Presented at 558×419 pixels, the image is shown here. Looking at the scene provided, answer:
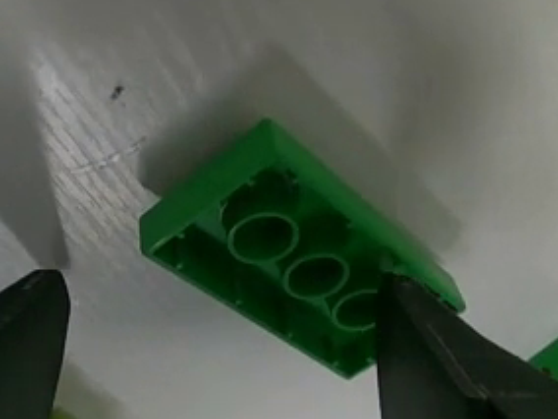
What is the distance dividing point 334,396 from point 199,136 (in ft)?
0.308

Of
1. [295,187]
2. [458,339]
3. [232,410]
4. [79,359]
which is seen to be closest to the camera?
[458,339]

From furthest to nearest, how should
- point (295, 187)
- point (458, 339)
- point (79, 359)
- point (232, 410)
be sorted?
point (232, 410) > point (79, 359) > point (295, 187) > point (458, 339)

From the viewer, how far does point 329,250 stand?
14.3cm

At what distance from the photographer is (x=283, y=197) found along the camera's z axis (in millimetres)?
134

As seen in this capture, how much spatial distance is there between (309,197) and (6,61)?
2.18 inches

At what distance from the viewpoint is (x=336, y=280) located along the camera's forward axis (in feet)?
0.489

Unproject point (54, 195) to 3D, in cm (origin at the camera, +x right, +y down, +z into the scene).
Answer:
(-4.1, -0.2, 13.8)

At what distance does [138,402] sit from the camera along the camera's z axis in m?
0.187

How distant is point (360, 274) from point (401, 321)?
3.3cm

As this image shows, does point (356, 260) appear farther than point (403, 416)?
Yes

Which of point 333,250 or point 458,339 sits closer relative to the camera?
point 458,339

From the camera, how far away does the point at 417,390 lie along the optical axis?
103 mm

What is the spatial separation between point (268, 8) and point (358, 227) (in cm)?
4.4

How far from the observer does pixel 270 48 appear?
126 mm

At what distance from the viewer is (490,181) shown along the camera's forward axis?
0.157m

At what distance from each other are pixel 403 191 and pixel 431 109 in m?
0.020

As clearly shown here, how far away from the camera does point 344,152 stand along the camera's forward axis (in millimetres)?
144

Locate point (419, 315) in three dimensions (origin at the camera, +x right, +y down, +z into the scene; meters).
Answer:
(0.021, 0.016, 0.117)

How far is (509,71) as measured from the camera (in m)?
0.138

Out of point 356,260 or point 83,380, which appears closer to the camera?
point 356,260

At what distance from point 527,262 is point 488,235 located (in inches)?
0.63

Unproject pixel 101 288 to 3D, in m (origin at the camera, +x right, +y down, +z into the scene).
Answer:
(-0.037, 0.016, 0.157)
